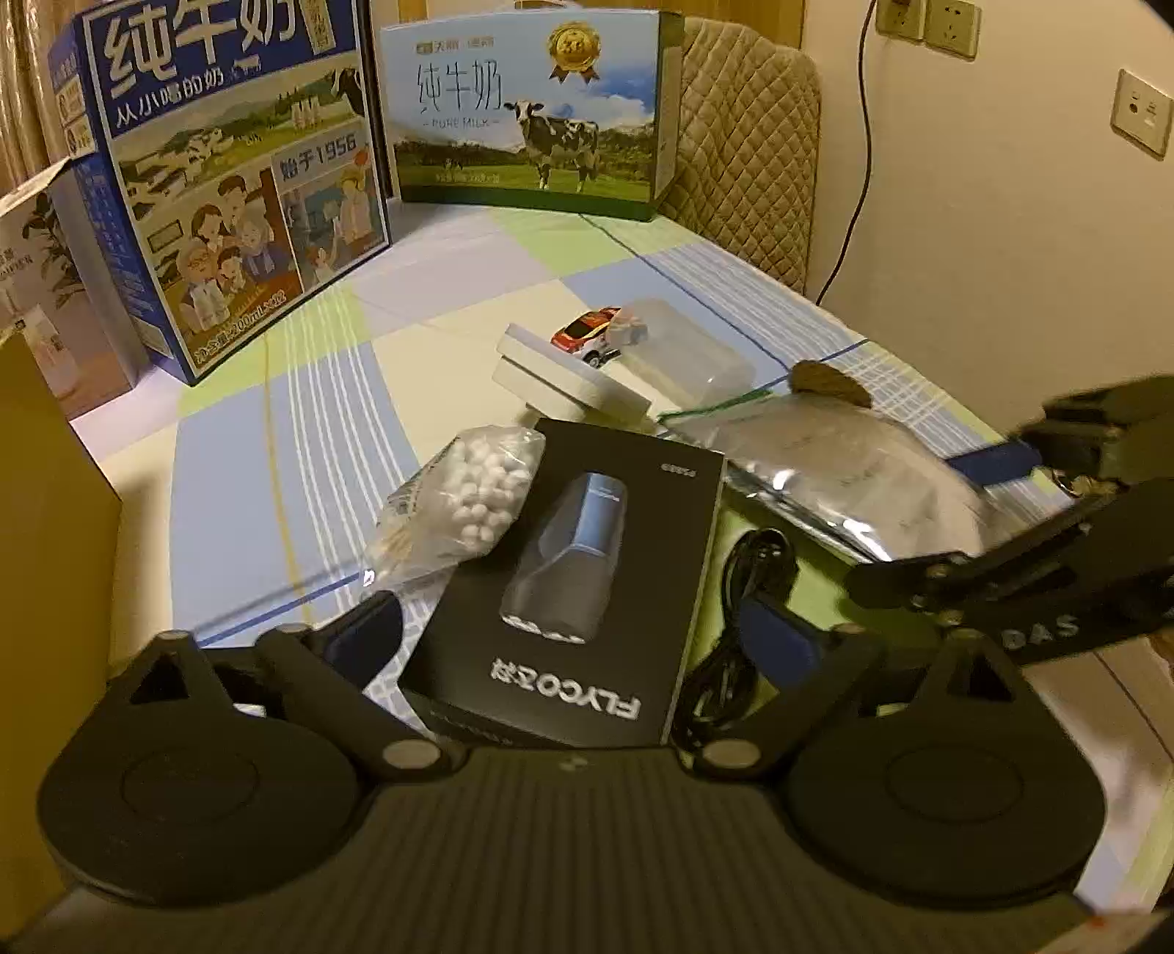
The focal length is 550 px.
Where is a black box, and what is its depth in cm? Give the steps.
Location: (596, 574)
Edges: (458, 567), (694, 617)
Apparent size = sqrt((694 - 458)^2 + (617 - 567)^2) = 241 px
Physical size ≈ 7.8 cm
Distance = focal length * physical size / apparent size = 550 * 7.8 / 241 = 17.8 cm
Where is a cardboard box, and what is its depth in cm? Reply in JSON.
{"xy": [511, 107], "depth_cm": 42.5}
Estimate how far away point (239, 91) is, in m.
0.25
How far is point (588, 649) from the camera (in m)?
0.16
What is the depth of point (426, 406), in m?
0.30
